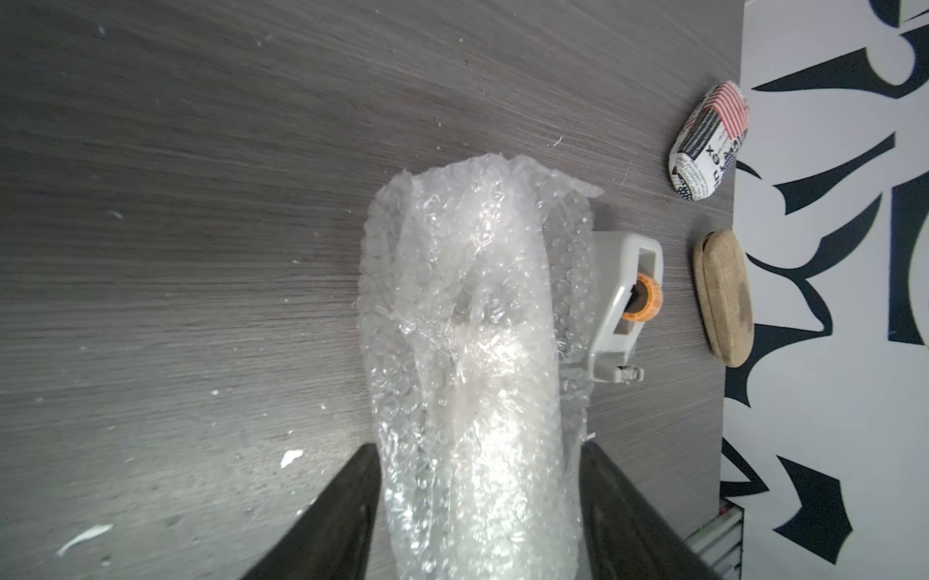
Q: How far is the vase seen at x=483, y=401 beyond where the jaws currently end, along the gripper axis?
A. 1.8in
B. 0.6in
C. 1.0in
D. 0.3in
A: A
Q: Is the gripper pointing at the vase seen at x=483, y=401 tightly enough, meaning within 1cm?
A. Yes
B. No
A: B
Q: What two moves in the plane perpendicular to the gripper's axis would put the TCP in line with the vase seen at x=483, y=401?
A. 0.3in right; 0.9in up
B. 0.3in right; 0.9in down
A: B
